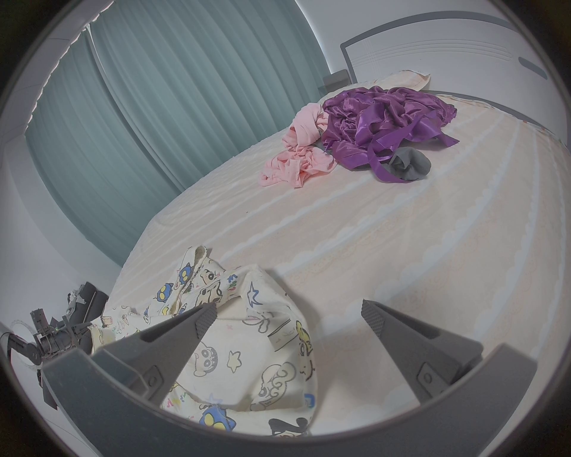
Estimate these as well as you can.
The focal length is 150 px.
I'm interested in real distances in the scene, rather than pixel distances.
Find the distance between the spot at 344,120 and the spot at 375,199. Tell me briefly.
~22.3 cm

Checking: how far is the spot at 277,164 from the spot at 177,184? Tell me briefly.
Around 132.0 cm, point to point.

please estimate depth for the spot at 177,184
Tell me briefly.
121.7 cm, roughly.

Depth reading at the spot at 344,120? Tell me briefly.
Approximately 28.3 cm.

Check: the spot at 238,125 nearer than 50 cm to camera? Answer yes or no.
No.

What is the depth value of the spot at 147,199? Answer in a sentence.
That's 120.8 cm.

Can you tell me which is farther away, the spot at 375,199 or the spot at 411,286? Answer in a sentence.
I'd go with the spot at 375,199.

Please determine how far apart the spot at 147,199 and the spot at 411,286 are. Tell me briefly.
Around 188.4 cm, point to point.

